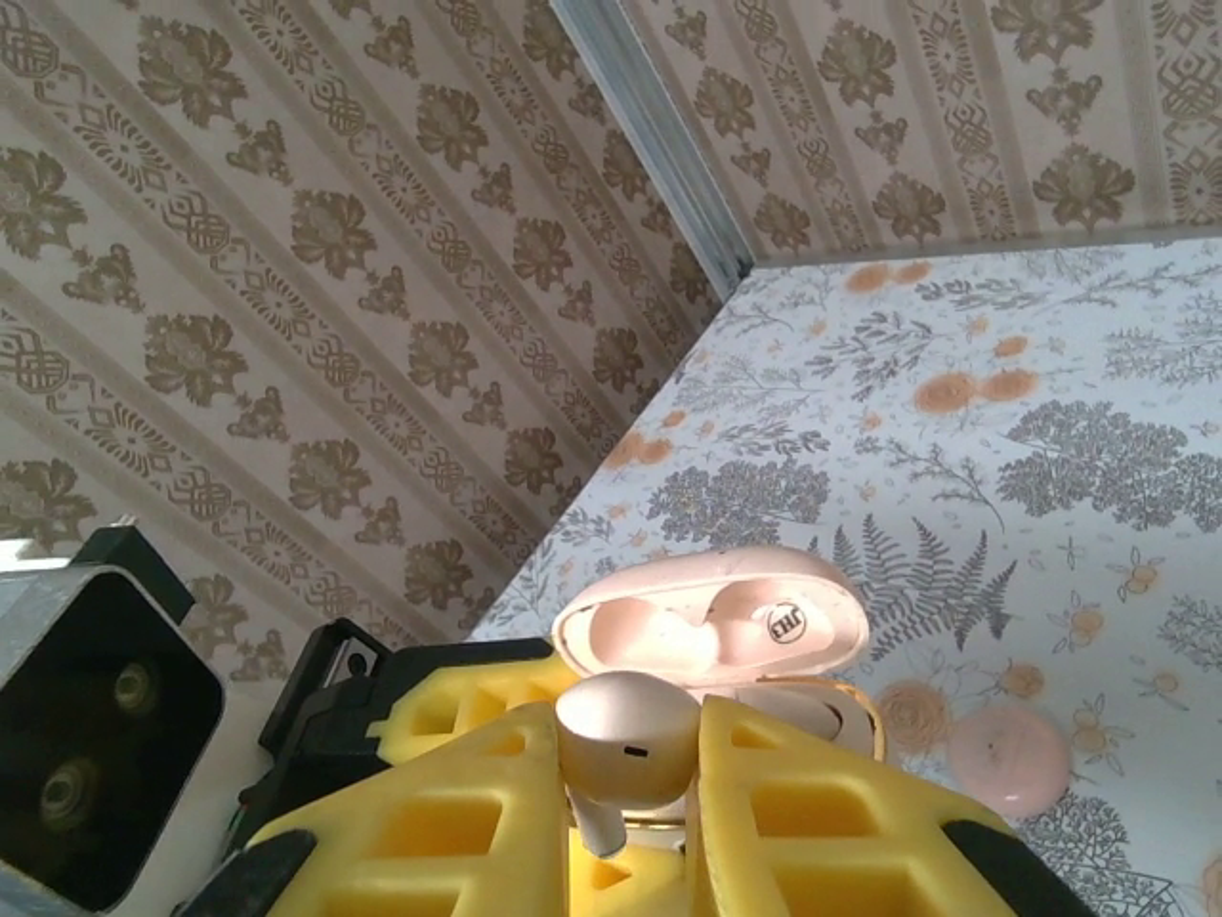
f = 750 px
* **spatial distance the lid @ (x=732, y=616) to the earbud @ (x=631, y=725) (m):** 0.047
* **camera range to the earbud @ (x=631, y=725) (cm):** 8.1
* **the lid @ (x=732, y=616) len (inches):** 2.0
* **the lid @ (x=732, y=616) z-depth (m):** 0.124
